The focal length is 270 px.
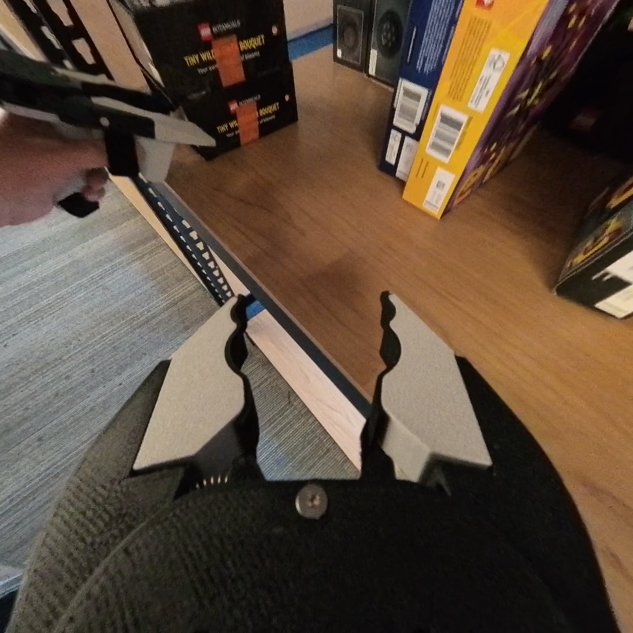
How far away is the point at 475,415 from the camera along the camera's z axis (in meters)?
0.071

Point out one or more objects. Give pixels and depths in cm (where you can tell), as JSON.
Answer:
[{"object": "dark box", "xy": [599, 260], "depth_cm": 16.7}, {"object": "shelf", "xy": [342, 222], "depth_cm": 24.8}, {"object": "perforated metal rail", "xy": [192, 239]}]

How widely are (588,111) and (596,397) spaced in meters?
0.296

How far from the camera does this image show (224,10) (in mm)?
228

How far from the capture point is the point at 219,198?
27.1 cm

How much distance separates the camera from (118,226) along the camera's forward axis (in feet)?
4.049

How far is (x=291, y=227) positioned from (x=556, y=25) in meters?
0.200

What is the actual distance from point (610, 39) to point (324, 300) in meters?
0.346

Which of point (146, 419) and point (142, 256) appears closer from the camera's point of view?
point (146, 419)

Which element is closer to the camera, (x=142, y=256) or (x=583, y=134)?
(x=583, y=134)

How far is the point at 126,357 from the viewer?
0.914 metres

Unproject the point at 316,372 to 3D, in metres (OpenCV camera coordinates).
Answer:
(0.000, 0.160, 0.762)

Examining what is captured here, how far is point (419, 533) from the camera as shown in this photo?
0.151 feet

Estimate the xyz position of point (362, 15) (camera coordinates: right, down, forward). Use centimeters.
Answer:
(6.0, -39.2, 34.6)

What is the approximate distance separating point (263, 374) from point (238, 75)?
74.1 centimetres

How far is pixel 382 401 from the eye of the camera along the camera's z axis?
0.075m

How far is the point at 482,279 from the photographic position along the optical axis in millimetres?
210

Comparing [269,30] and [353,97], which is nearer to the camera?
[269,30]
